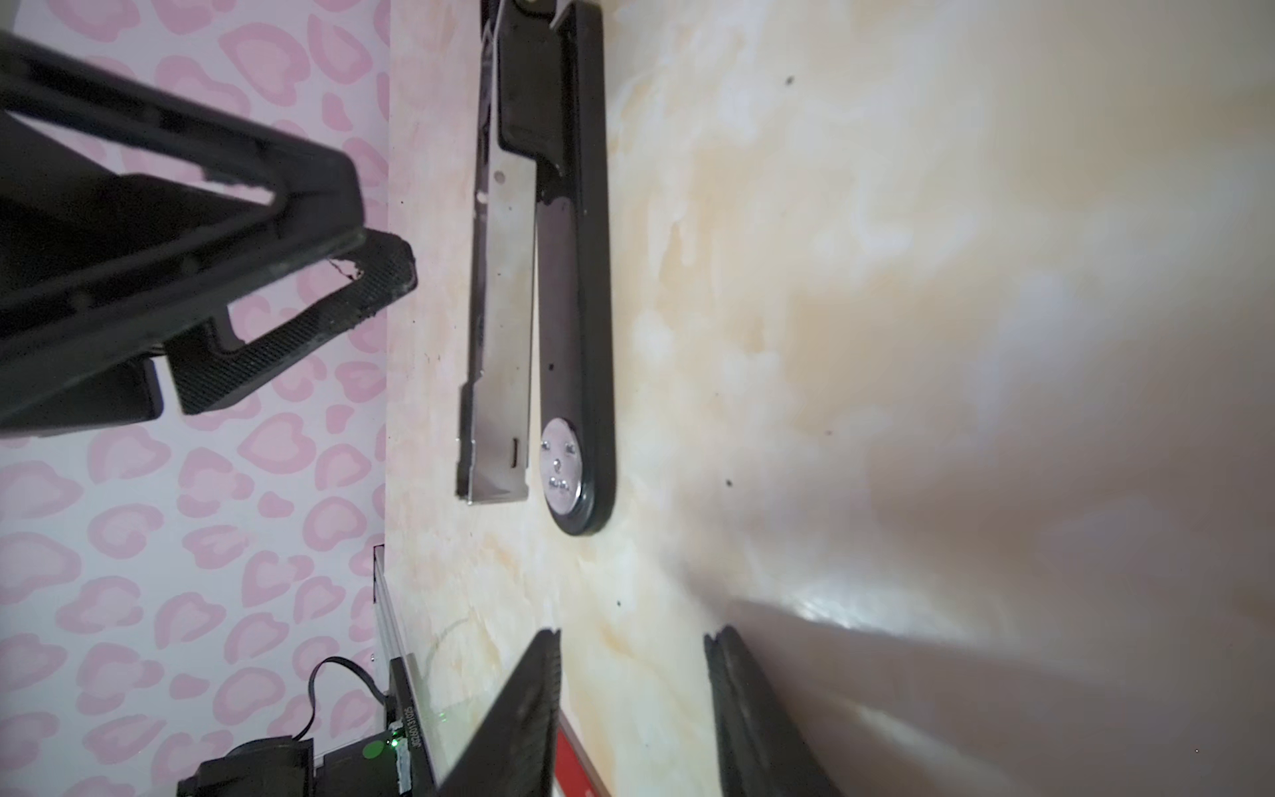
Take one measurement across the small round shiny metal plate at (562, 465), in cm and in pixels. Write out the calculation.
True size ≈ 2.8 cm
Edge pixels: (561, 418), (561, 515)
Apparent size = 515 - 418 = 97 px
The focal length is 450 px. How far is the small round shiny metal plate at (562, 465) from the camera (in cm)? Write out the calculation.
Depth = focal length * true size / apparent size = 450 * 2.8 / 97 = 13.0 cm
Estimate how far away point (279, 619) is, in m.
0.591
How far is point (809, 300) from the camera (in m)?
0.081
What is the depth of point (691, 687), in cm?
10.7
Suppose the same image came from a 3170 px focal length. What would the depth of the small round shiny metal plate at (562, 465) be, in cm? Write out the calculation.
Depth = focal length * true size / apparent size = 3170 * 2.8 / 97 = 91.5 cm
